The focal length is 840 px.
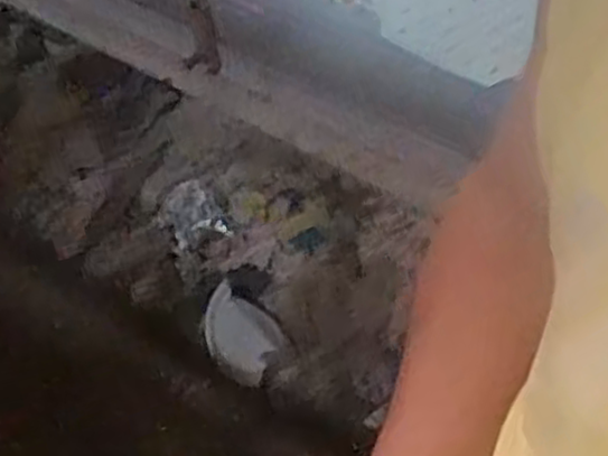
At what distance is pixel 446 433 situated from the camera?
1.488ft

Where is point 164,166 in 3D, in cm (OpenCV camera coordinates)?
(-29.6, -13.1, 181.9)

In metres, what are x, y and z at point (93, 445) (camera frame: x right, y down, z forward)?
(-0.350, 0.363, 1.447)

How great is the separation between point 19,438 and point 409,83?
0.979 meters

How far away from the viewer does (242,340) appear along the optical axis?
1509 millimetres

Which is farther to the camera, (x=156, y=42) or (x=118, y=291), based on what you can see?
(x=118, y=291)

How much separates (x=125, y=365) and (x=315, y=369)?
13.14 inches

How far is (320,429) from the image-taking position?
153.3 centimetres

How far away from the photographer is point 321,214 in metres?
1.712

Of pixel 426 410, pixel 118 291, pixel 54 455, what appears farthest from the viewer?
pixel 118 291

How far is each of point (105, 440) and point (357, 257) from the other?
1.825 feet

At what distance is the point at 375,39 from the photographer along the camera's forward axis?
0.821 m

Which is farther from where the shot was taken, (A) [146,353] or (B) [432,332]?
(A) [146,353]

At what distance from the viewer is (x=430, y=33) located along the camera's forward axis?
819mm

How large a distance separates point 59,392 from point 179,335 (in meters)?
0.226

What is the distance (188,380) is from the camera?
60.20 inches

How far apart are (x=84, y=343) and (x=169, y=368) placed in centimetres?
15.3

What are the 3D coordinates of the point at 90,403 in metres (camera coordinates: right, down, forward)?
(-0.367, 0.303, 1.491)

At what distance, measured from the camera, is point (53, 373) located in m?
1.483

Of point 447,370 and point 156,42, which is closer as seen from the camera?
point 447,370

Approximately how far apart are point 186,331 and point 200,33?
866 mm

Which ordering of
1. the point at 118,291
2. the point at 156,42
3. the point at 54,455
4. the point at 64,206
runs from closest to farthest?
the point at 156,42, the point at 54,455, the point at 118,291, the point at 64,206

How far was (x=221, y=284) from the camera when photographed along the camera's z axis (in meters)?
1.616
